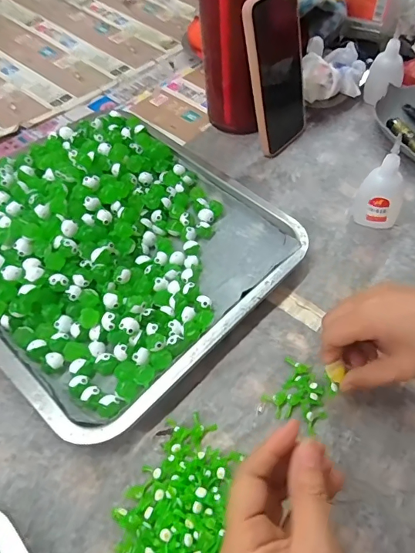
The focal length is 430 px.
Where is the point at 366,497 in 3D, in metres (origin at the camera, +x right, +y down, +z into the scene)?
(0.109, 0.150, 0.289)

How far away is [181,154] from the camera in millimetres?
475

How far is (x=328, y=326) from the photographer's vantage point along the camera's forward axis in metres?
0.30

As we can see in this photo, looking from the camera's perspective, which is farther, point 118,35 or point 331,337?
point 118,35

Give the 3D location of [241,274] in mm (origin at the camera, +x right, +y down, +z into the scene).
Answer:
(34, -3, 399)

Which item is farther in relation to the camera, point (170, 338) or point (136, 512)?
point (170, 338)

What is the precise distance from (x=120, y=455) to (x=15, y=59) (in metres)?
0.56

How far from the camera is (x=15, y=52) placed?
25.12 inches

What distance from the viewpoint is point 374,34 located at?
57.0 centimetres

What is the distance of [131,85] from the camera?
1.924ft

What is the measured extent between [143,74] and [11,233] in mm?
322

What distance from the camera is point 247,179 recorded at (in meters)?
0.47

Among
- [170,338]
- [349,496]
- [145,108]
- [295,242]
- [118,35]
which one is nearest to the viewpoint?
[349,496]

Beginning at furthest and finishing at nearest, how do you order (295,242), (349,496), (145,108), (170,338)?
1. (145,108)
2. (295,242)
3. (170,338)
4. (349,496)

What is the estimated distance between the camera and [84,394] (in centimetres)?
33.6

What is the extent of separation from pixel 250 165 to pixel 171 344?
235 millimetres

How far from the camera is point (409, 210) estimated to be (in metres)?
0.43

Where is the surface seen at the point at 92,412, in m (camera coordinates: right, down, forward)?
(-0.080, 0.098, 0.339)

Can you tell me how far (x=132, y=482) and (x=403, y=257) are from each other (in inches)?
11.72

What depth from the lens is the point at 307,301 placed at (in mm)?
382

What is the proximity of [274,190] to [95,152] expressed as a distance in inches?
7.41

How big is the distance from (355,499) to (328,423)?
0.05 m

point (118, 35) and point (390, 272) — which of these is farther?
point (118, 35)
